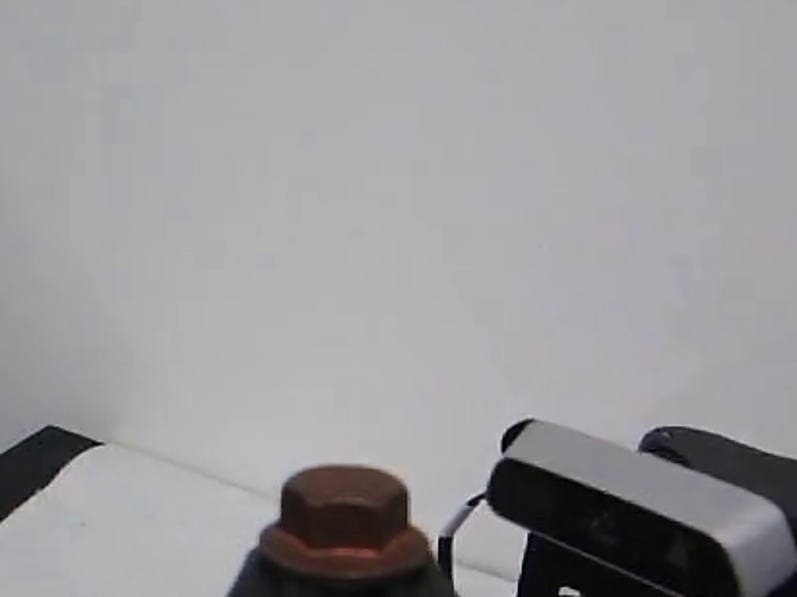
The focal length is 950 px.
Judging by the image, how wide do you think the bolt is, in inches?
It's about 0.6 in across.

